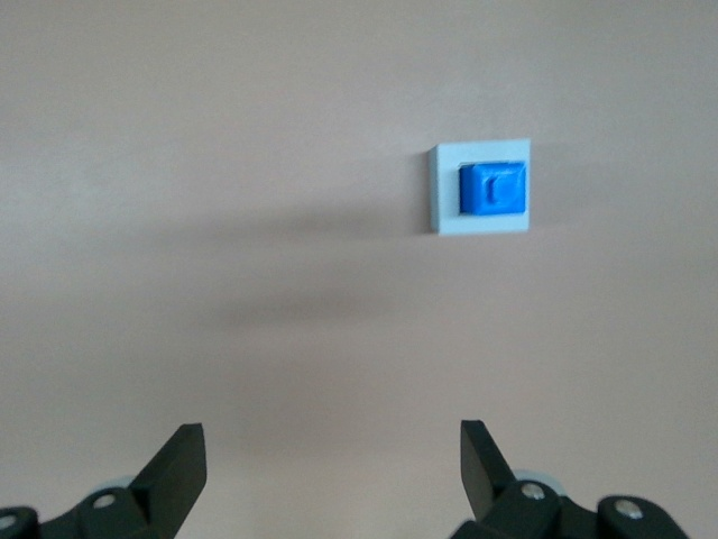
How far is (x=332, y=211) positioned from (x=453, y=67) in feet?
0.70

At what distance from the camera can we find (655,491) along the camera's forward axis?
1.879 feet

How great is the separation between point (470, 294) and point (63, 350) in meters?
0.53

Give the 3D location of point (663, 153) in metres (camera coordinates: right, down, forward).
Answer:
(0.348, -0.136, 0.497)

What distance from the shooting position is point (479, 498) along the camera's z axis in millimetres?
120

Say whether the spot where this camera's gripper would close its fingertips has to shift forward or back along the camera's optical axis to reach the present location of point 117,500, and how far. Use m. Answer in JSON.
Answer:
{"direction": "back", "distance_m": 0.055}

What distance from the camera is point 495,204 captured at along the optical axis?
0.42 m

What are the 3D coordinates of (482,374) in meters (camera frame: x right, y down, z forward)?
(0.152, 0.133, 0.552)

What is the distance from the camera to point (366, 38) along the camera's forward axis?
0.49 m

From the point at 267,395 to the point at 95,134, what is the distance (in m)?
0.39

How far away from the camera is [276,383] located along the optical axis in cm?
56.4

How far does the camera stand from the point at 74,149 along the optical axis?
0.52m

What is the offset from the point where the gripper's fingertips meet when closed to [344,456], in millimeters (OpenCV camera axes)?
(-16, 197, 424)

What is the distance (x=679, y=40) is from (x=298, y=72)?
42.5 centimetres

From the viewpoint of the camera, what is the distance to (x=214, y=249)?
536 millimetres

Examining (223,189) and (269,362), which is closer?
(223,189)

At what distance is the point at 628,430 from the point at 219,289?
0.56 metres

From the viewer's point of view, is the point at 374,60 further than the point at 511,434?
No

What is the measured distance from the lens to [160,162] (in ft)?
1.70

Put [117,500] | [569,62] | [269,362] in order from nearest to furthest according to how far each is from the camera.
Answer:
[117,500] → [569,62] → [269,362]

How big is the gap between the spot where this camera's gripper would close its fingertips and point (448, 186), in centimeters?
32.7

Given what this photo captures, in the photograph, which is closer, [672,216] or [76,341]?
[672,216]

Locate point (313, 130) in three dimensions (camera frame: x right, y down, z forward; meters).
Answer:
(-0.059, -0.163, 0.507)

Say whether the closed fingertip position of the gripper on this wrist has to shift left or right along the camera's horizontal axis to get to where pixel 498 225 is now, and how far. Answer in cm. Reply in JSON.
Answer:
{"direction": "right", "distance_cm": 14.7}

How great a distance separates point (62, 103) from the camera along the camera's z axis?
508mm

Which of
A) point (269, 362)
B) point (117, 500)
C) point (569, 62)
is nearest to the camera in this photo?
point (117, 500)

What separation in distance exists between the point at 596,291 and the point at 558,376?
0.12m
